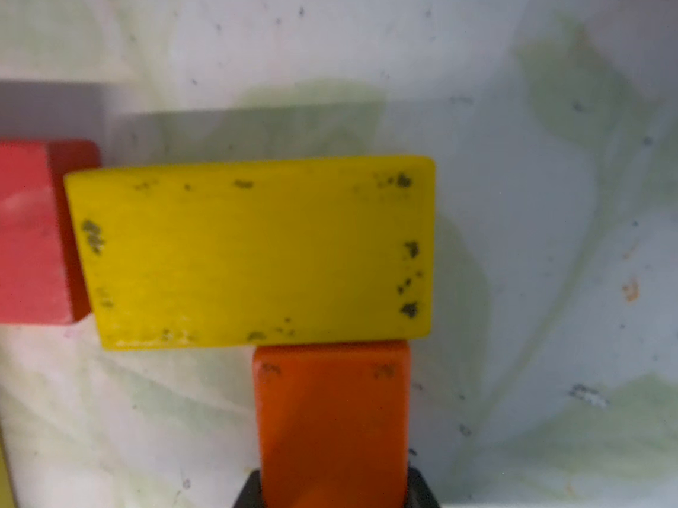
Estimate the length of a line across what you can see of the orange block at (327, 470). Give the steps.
Physical size ≈ 2.7 cm
Edge pixels: (261, 470), (406, 470)
Apparent size = 406 − 261 = 145 px
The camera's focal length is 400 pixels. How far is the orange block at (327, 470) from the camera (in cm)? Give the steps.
Distance from the camera = focal length × physical size ÷ apparent size = 400 × 2.7 ÷ 145 = 7.4 cm
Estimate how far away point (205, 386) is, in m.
0.090
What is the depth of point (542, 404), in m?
0.091
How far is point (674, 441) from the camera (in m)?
0.094
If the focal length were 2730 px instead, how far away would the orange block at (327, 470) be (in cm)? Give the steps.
Distance from the camera = focal length × physical size ÷ apparent size = 2730 × 2.7 ÷ 145 = 50.8 cm
